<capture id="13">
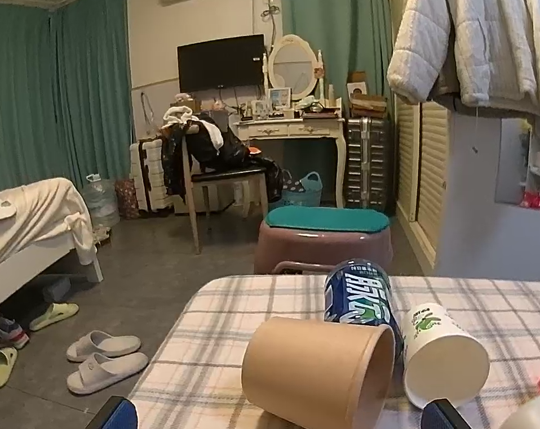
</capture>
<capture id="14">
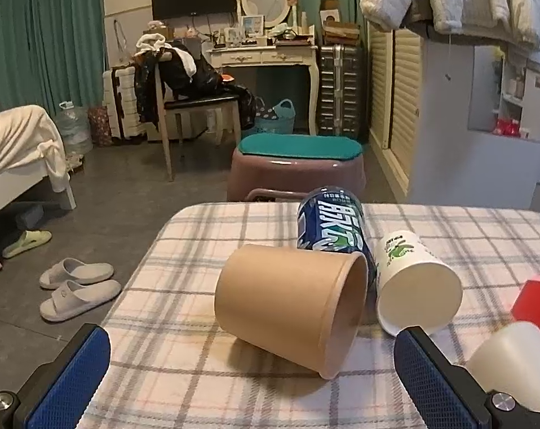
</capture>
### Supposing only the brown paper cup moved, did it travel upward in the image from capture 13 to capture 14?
Yes

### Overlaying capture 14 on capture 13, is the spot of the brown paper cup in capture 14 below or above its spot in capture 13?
Above

